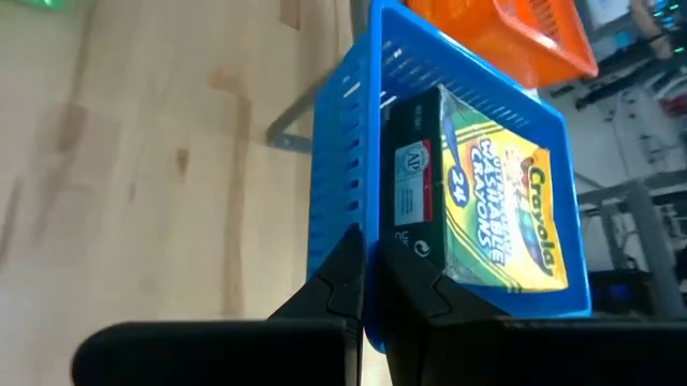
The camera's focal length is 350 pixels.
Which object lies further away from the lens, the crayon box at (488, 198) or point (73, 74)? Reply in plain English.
Between the crayon box at (488, 198) and point (73, 74), the one lying at greater depth is point (73, 74).
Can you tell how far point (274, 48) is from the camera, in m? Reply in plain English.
The range from the camera to point (274, 48) is 0.335 metres.
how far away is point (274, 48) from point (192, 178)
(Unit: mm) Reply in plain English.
The 3D distance between point (192, 178) and point (274, 48) comes to 156 millimetres.
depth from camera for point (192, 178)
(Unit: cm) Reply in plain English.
The distance between the lens and point (192, 178) is 25.6 centimetres.
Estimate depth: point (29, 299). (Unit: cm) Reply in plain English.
Measured from the camera, point (29, 299) is 18.6 centimetres away.
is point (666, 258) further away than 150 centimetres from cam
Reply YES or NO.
YES
